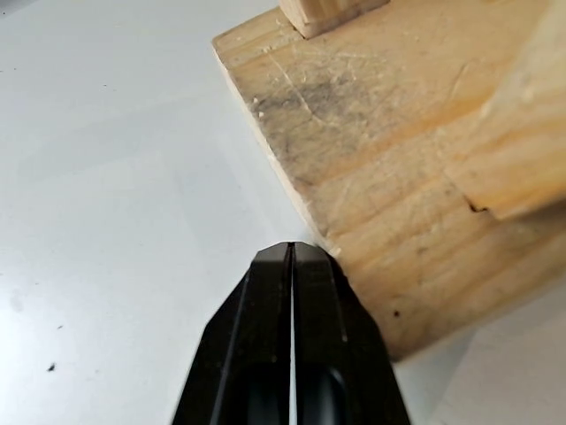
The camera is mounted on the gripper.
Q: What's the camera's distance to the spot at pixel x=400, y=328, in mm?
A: 73mm
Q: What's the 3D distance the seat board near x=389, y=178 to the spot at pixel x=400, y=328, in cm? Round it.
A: 5cm
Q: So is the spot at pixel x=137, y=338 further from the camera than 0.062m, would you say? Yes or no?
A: yes
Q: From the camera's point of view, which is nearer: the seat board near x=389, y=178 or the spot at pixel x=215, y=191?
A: the seat board near x=389, y=178
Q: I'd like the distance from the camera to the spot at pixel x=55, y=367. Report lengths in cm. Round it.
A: 10cm
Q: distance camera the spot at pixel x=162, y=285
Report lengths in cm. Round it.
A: 10cm
